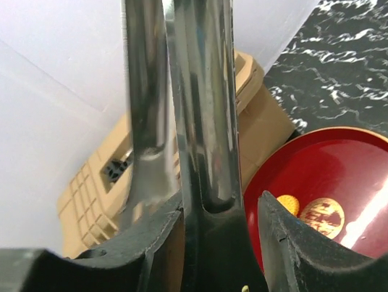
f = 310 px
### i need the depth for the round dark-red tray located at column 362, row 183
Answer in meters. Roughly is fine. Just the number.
0.43

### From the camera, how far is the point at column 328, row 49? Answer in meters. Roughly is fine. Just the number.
0.63

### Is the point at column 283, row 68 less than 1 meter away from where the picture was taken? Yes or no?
yes

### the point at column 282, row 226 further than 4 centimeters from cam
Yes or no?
yes

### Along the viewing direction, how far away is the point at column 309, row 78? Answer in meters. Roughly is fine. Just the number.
0.62

